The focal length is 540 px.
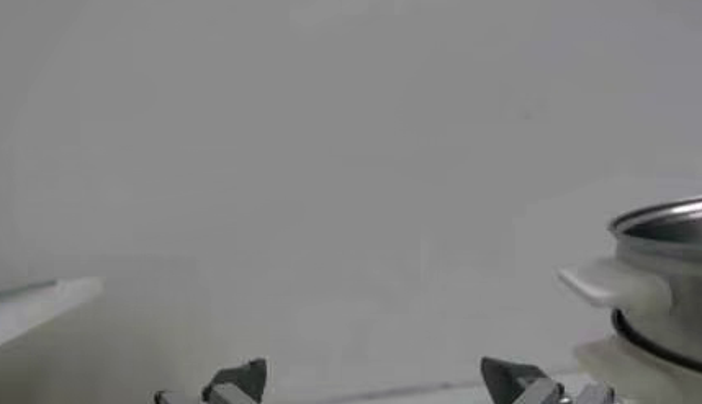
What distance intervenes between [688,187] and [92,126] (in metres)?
0.715

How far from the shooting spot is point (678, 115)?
63.3 cm

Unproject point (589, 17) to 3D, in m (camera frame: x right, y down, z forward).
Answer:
(0.273, -0.210, 0.631)

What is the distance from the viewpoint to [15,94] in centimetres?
65.2

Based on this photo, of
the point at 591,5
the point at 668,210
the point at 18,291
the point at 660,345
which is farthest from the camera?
the point at 591,5

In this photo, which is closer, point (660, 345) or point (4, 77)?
point (660, 345)

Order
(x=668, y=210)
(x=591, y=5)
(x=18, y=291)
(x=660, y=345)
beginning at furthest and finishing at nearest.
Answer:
(x=591, y=5) > (x=18, y=291) > (x=668, y=210) > (x=660, y=345)

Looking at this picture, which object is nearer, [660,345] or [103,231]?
[660,345]

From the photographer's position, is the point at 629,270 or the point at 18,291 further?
the point at 18,291

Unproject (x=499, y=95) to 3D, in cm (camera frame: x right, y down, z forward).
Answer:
(17.4, -12.3, 63.9)

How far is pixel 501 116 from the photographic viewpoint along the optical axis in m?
0.641

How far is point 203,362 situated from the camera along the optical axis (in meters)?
0.667

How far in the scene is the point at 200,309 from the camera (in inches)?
26.10

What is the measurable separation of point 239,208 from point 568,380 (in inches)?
17.74

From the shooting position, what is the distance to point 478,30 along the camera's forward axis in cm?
63.6

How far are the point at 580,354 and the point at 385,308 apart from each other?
0.979ft

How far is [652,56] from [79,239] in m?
0.717

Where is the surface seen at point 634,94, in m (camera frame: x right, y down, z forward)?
(0.329, -0.124, 0.634)

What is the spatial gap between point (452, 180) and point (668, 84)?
10.66 inches

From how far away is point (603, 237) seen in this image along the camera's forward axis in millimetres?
647

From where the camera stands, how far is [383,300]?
659 millimetres

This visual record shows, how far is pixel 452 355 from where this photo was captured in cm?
66.2

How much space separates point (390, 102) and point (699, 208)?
1.099 ft
